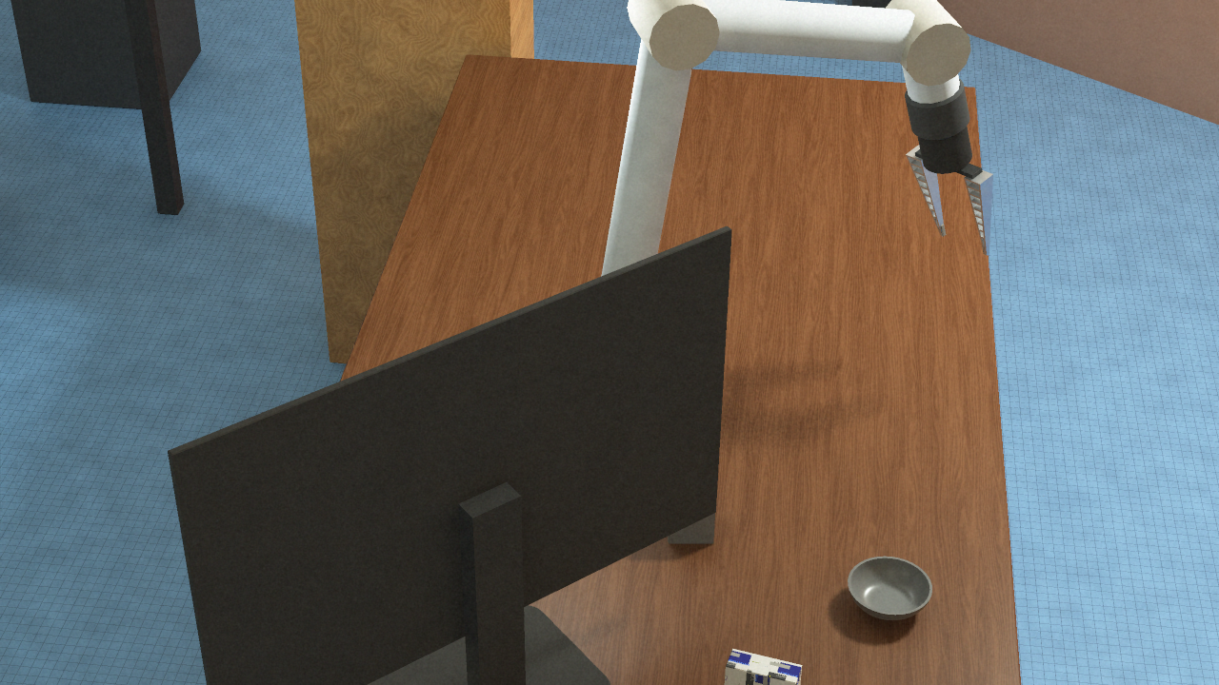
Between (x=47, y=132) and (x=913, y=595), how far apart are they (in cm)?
282.9

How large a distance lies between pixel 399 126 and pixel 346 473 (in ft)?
5.437

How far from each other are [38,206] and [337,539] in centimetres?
255.1

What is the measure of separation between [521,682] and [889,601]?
1.404 ft

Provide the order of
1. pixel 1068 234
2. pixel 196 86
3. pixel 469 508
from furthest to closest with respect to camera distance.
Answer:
pixel 196 86
pixel 1068 234
pixel 469 508

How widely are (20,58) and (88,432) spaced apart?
1.514 metres

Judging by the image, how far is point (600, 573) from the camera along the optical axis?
83.49 inches

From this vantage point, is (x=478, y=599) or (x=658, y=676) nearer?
(x=478, y=599)

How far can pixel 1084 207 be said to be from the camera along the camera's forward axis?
4064 millimetres

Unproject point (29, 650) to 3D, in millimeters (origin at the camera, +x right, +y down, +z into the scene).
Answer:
(-916, 486, 2975)

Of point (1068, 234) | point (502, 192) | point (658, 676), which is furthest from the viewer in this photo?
point (1068, 234)

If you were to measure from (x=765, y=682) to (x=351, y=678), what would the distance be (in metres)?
0.412

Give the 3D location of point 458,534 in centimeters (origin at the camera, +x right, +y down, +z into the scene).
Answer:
(-14.5, 18.5, 181.4)

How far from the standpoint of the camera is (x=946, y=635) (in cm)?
204.7

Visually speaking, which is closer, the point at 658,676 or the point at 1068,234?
the point at 658,676

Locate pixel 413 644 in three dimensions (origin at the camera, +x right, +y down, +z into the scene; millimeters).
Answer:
(-193, 298, 1855)

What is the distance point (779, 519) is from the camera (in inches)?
86.45

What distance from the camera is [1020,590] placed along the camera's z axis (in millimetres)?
3105

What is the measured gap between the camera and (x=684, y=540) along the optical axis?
7.076 feet

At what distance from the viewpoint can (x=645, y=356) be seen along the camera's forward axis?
72.86 inches

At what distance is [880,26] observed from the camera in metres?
2.105

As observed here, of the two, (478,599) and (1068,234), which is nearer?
(478,599)

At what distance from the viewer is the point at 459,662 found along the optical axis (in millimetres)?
1993
